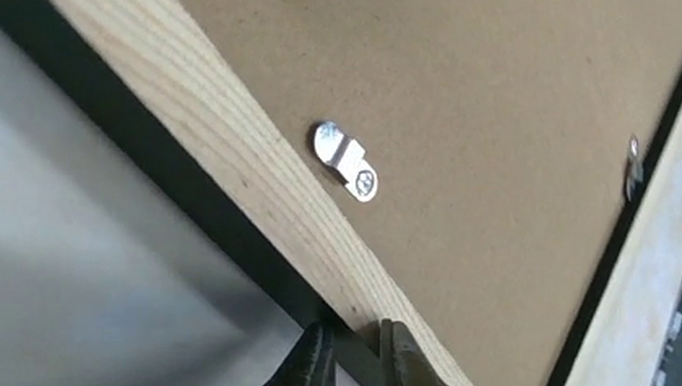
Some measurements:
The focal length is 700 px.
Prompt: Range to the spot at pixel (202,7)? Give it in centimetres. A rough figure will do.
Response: It's 12 centimetres away.

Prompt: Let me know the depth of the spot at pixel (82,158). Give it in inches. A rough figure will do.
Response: The camera is 5 inches from the spot at pixel (82,158).

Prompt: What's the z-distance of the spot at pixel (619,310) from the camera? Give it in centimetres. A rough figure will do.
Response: 30 centimetres or so.

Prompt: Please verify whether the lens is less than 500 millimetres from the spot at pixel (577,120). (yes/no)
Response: Yes.

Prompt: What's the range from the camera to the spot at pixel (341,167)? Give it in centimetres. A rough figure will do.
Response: Roughly 15 centimetres from the viewpoint.

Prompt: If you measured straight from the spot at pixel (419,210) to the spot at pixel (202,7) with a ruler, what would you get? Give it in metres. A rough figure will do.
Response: Around 0.07 metres, point to point.

